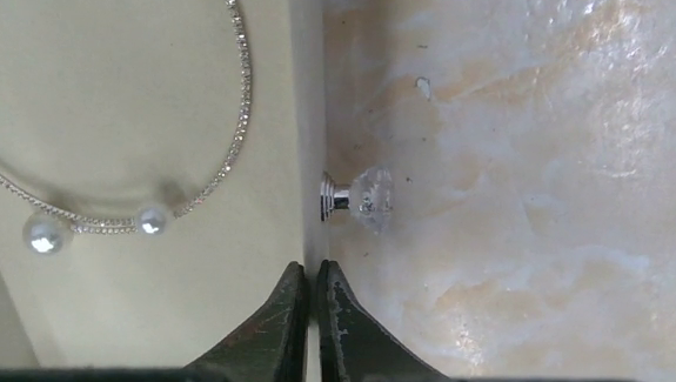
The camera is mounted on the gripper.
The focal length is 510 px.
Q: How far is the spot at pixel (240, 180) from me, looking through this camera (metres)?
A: I'd estimate 0.154 metres.
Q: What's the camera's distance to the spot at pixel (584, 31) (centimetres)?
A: It's 12.0 centimetres away.
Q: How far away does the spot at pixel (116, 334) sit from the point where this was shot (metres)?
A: Maybe 0.196 metres.
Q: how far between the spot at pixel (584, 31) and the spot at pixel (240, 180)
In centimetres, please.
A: Close to 10.0 centimetres.
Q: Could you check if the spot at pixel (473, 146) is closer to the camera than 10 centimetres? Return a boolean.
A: false
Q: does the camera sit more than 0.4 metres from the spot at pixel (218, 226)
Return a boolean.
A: false
